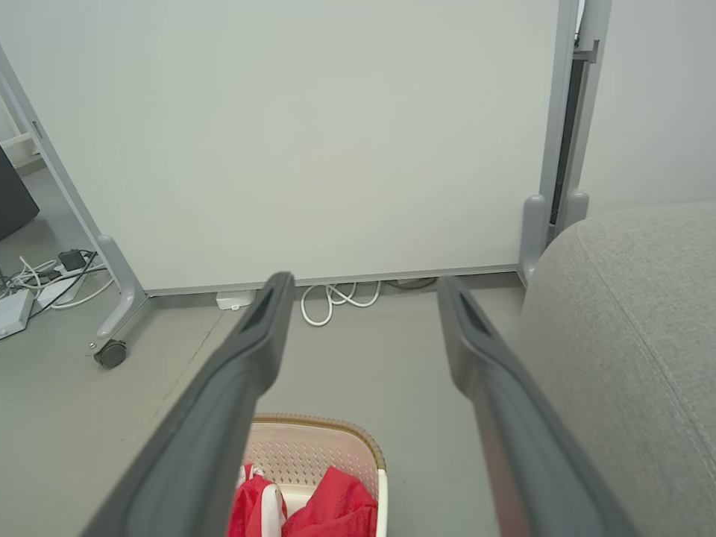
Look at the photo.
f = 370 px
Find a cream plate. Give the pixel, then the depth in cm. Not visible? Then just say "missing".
missing
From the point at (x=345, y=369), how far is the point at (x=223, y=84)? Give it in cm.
57.4
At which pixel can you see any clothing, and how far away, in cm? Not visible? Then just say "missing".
(x=331, y=506), 43.8 centimeters
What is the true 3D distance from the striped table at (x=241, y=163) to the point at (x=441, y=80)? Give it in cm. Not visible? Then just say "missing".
missing
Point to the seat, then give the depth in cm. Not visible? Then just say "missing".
(x=699, y=312), 26.3 centimeters
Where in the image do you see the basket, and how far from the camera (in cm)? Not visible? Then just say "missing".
(x=320, y=448), 48.7 centimeters
